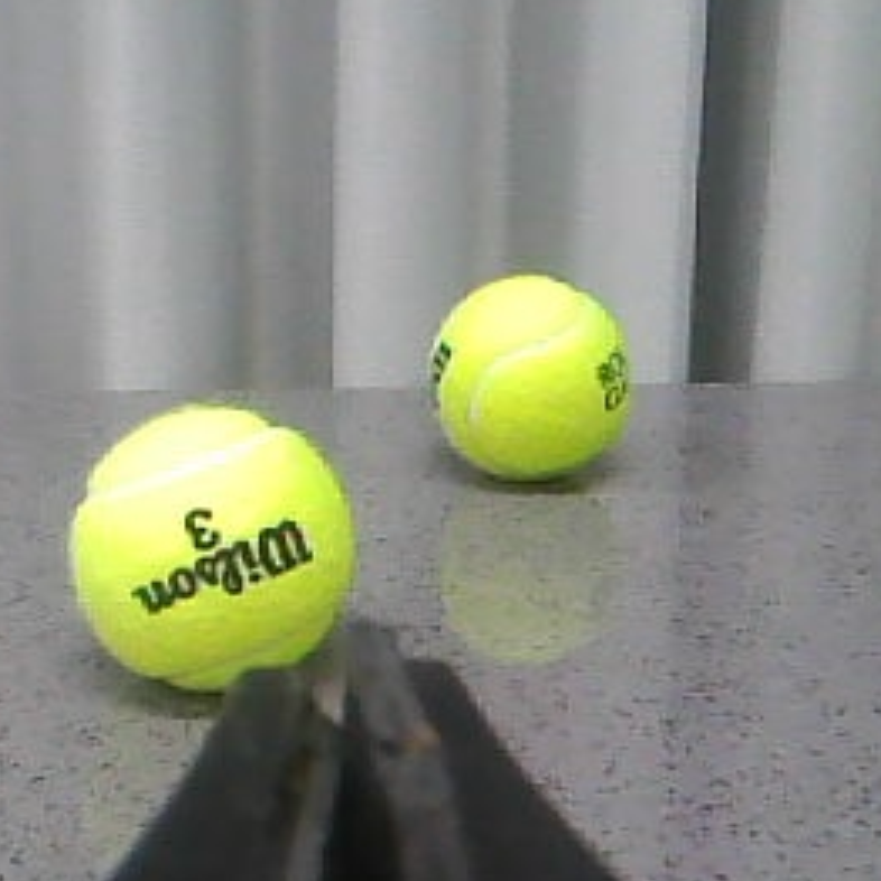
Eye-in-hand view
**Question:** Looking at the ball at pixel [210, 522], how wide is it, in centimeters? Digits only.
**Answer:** 6.7

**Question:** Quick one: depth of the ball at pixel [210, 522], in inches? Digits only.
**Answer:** 14.6

